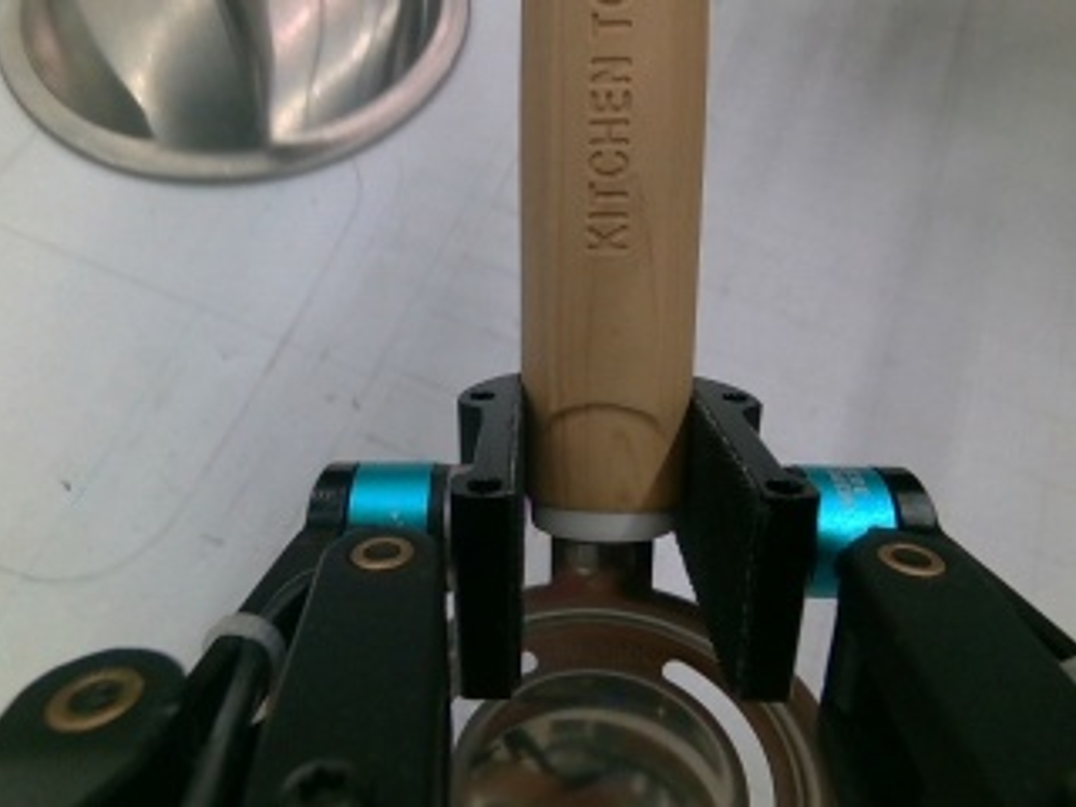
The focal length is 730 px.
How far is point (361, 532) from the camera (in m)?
0.073
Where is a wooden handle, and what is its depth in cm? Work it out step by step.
Position in the image: (613, 52)
Opposite edges: (522, 270), (694, 270)
Size in the image = 694 - 522 = 172 px
Physical size ≈ 2.2 cm
Depth = focal length * physical size / size in the image = 730 * 2.2 / 172 = 9.3 cm
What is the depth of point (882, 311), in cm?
20.9
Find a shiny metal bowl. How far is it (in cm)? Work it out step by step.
Position in the image: (186, 89)
Opposite edges: (11, 90), (432, 90)
Size in the image = 432 - 11 = 421 px
Physical size ≈ 12.4 cm
Depth = focal length * physical size / size in the image = 730 * 12.4 / 421 = 21.5 cm
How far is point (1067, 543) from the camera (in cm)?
18.5
